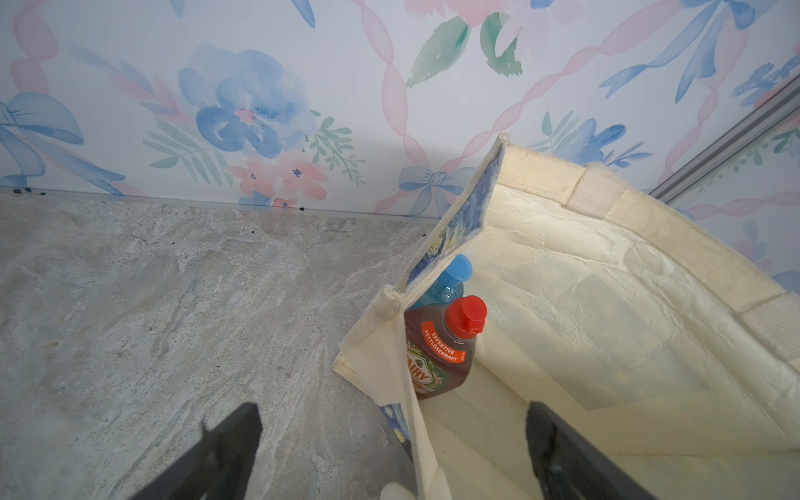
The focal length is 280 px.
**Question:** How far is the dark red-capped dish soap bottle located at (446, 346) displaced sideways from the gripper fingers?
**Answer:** Right: 1.8 in.

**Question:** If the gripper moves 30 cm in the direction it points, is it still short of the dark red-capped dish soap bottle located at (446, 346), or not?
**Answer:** No.

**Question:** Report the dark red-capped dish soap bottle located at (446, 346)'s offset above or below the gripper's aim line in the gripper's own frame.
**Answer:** Down: 3.4 in.

